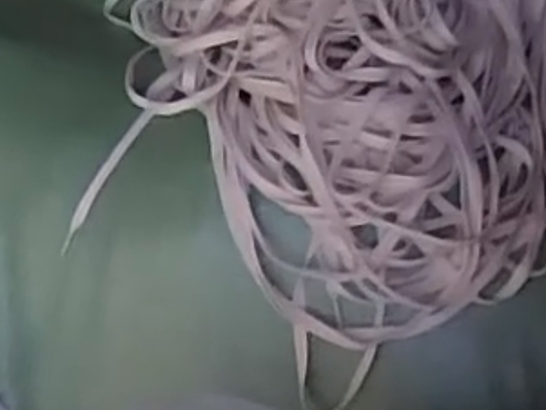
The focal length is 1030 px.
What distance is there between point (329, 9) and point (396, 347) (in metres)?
0.212

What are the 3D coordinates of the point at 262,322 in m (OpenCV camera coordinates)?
(-0.007, 0.074, 0.666)

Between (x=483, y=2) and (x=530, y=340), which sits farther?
(x=483, y=2)

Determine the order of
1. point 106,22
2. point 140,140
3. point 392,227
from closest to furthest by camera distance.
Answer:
point 392,227 < point 140,140 < point 106,22

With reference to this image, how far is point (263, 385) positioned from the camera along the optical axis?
2.246 feet

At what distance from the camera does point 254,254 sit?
65.3 cm

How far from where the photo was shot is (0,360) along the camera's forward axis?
73.0cm

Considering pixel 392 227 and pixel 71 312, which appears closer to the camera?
pixel 392 227

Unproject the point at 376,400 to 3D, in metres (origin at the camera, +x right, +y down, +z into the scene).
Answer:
(0.062, 0.117, 0.633)

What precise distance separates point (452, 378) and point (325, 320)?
0.084 m

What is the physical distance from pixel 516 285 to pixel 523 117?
11.5 centimetres

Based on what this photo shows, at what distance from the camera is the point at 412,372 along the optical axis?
633 millimetres

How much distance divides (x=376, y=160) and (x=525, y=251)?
0.346 ft

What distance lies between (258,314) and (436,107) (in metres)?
0.173

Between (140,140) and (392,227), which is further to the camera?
(140,140)

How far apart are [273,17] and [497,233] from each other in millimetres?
196

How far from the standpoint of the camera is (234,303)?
26.39 inches

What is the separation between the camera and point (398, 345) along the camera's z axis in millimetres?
632

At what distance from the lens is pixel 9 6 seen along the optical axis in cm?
88.5

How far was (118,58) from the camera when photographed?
2.578ft

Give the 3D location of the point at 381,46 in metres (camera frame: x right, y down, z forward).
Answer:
(0.068, -0.098, 0.637)

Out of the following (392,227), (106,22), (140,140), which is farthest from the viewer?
(106,22)

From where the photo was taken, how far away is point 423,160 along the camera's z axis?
636 millimetres
